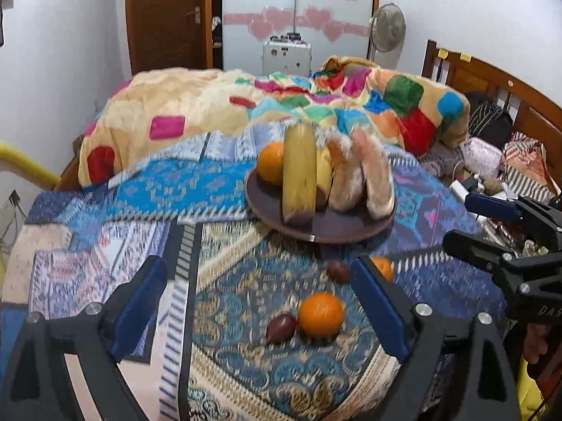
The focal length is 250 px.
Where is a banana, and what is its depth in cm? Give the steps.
Pixel: (299, 154)
Endpoints: (298, 225), (300, 122)
Apparent span = √((300 - 298)² + (225 - 122)²) = 103 px
True span ≈ 11.4 cm
Distance = focal length × true span / apparent span = 250 × 11.4 / 103 = 27.7 cm
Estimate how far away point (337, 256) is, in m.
0.237
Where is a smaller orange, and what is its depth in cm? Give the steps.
Pixel: (270, 157)
Endpoints: (269, 182), (270, 143)
Apparent span = √((270 - 269)² + (182 - 143)²) = 39 px
True span ≈ 5.0 cm
Distance = focal length × true span / apparent span = 250 × 5.0 / 39 = 32.1 cm
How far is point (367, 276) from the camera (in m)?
0.092
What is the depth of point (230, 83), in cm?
84.4
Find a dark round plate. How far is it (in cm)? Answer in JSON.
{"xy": [330, 226], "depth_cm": 26.4}
